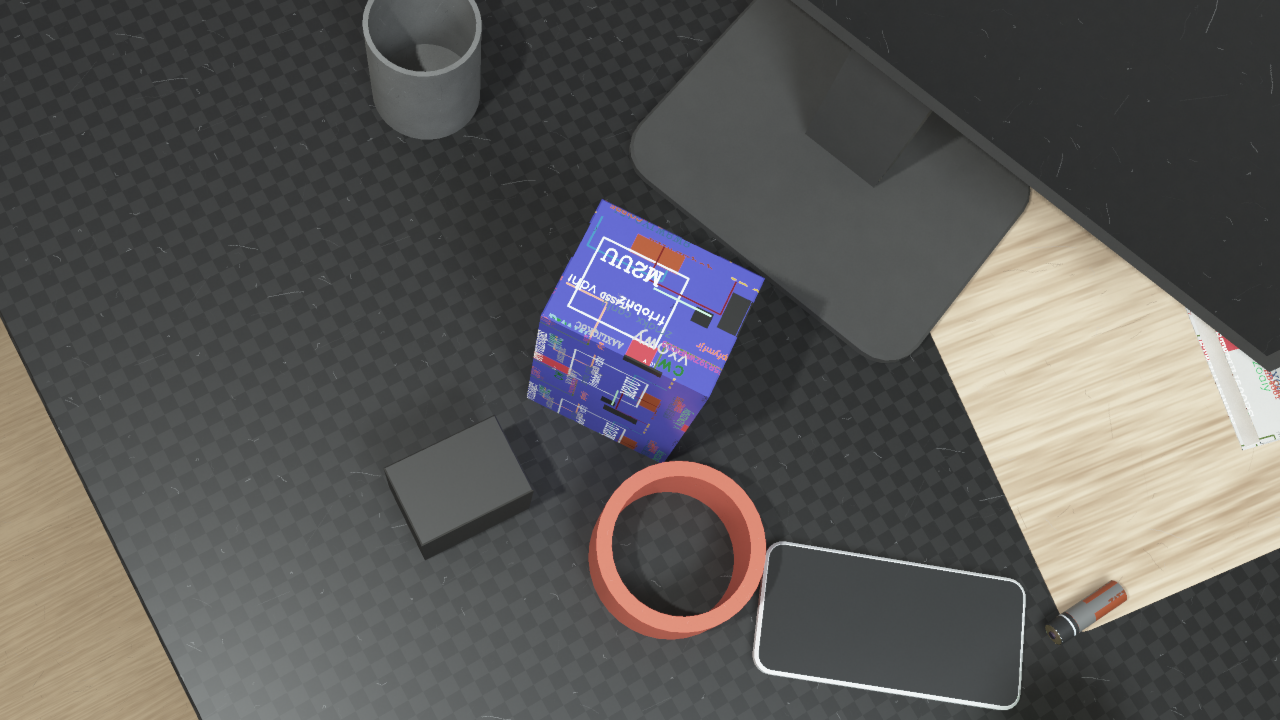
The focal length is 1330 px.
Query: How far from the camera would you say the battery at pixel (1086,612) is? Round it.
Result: Approximately 77 centimetres.
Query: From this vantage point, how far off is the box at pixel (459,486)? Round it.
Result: Approximately 70 centimetres.
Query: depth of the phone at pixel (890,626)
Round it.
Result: Approximately 76 centimetres.
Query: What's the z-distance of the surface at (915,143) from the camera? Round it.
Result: Approximately 84 centimetres.
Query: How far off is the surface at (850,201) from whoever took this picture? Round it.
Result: Approximately 83 centimetres.
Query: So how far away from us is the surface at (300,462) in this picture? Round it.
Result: Approximately 75 centimetres.
